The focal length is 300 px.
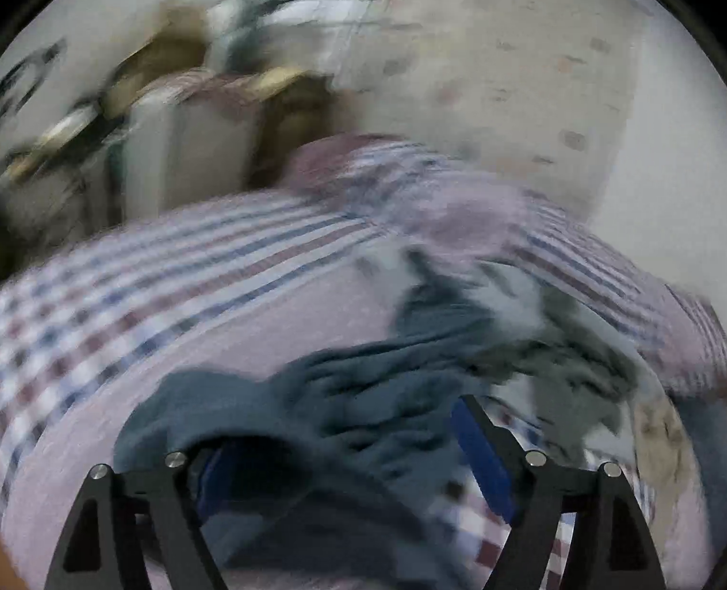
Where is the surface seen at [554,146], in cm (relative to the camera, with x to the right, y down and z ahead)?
(75.9, -60.8, 87.9)

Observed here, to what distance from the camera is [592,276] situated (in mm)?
608

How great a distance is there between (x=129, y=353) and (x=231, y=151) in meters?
0.921

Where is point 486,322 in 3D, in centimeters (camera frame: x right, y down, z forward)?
(15.5, 3.2, 34.8)

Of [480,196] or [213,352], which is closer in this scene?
[213,352]

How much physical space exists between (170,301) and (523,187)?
928mm

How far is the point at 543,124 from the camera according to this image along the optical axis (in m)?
0.866

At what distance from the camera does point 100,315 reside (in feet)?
0.750

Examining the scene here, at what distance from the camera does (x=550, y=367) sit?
1.241ft

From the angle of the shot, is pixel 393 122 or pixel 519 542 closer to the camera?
pixel 519 542

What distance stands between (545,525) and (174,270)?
16.94 inches

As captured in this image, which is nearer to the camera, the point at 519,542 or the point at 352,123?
the point at 519,542

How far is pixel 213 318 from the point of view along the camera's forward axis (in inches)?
11.69

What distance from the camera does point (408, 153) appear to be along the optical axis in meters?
0.757

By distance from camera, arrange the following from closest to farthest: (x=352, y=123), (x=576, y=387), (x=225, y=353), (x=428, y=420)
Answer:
(x=428, y=420) → (x=225, y=353) → (x=576, y=387) → (x=352, y=123)

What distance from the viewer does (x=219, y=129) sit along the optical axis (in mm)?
785

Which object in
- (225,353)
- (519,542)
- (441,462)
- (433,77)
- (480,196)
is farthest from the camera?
(433,77)

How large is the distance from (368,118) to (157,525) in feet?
4.647

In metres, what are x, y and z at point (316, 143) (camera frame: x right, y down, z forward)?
(-0.141, -0.472, 0.820)

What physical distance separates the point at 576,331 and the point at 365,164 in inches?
24.20

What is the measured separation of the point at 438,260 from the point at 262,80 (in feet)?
3.149

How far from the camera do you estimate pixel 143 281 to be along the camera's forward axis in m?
0.295

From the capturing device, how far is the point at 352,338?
1.187ft
